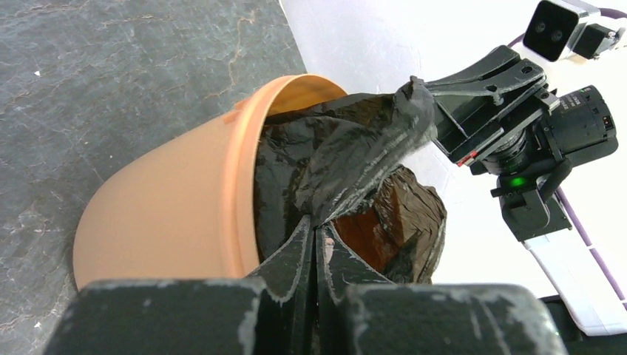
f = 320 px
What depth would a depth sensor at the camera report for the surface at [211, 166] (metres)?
0.184
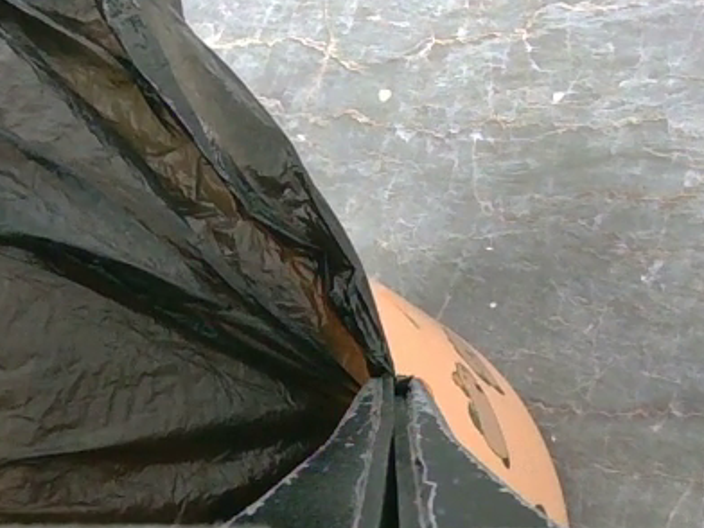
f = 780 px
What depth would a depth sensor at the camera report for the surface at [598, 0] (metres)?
0.344
